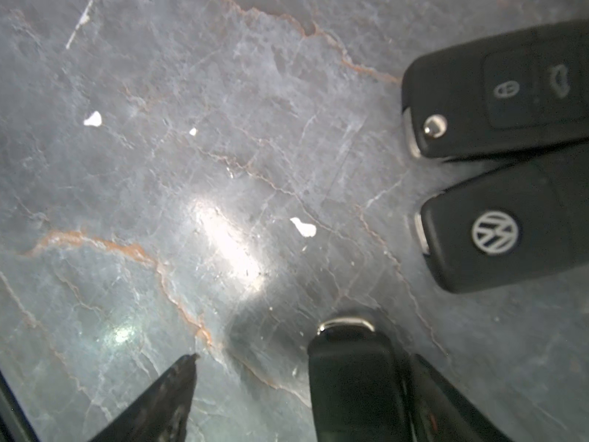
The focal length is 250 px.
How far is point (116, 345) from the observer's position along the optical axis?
0.128 meters

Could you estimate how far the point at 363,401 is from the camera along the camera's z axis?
84 mm

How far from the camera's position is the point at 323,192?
0.331 feet

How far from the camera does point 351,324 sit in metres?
0.098

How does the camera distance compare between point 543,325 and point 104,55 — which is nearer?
point 543,325

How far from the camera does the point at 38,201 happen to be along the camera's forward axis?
13.6 cm

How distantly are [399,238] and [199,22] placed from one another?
0.123m

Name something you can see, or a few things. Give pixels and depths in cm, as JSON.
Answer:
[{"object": "table", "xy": [146, 192], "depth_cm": 12.1}, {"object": "black car key", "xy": [355, 383], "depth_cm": 8.4}]

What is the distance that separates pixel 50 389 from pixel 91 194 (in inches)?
4.09

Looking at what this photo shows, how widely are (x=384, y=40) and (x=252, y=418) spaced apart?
0.520 ft

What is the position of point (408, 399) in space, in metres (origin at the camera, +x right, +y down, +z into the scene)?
(0.042, 0.061, 0.090)

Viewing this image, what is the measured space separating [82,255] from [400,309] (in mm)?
156

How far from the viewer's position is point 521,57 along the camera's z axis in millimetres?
71

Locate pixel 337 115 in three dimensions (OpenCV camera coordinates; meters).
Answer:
(0.017, -0.039, 0.099)

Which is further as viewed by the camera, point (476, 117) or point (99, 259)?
point (99, 259)

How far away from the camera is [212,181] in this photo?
0.112 metres

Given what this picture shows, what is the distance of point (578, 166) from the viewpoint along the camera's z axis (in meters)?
0.069

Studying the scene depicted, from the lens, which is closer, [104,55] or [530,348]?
[530,348]
